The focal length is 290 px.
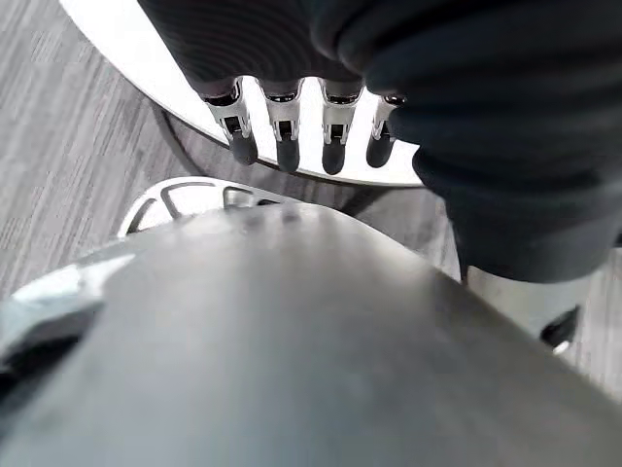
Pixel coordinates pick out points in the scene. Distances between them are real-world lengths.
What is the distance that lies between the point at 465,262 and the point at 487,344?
25 millimetres

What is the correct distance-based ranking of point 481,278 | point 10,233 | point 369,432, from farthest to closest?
point 10,233
point 481,278
point 369,432

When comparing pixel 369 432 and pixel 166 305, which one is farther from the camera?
pixel 166 305

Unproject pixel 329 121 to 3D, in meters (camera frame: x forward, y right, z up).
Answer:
(0.143, 0.005, 0.059)

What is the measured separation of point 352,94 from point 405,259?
75mm

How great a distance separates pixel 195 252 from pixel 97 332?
5.2 centimetres

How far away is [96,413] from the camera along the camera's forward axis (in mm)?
68

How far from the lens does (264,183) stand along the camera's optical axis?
2.184 feet

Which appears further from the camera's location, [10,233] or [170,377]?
[10,233]

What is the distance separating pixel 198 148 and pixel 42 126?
34.4 centimetres

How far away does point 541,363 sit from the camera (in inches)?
3.14

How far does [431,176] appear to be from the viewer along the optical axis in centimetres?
7.1

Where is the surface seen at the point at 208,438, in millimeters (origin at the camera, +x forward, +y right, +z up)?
(61, -23, -41)

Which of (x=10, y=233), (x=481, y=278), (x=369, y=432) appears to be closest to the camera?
(x=369, y=432)

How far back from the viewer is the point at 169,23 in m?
0.072

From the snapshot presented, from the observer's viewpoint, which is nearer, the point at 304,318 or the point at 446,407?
the point at 446,407

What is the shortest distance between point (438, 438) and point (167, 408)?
0.060 m

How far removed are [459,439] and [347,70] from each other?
9.8 centimetres

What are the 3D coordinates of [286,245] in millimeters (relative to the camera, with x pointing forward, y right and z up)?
(140, -16, -2)

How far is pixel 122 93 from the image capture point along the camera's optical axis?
2.171 ft

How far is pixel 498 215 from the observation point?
67 millimetres

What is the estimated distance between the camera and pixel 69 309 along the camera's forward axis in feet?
0.367

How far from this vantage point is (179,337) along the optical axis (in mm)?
88
